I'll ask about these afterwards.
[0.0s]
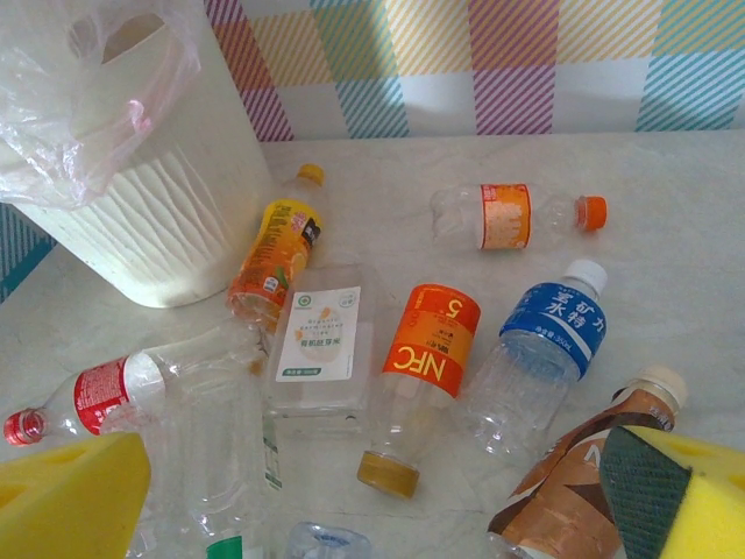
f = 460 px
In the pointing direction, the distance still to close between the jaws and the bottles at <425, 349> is 20.1 centimeters.
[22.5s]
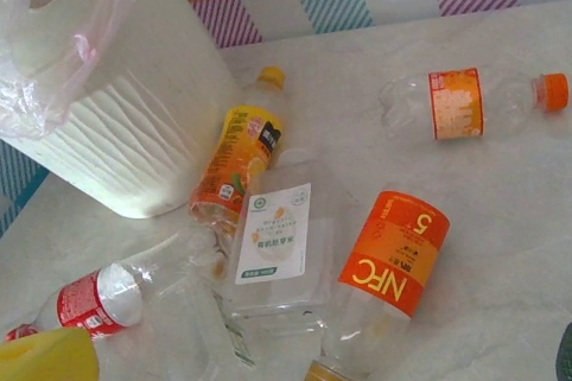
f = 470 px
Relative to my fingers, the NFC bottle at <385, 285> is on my right.
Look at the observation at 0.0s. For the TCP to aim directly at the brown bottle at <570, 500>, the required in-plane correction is 10.6 centimeters right and 13.8 centimeters down.
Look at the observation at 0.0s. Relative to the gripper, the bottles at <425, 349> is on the right.
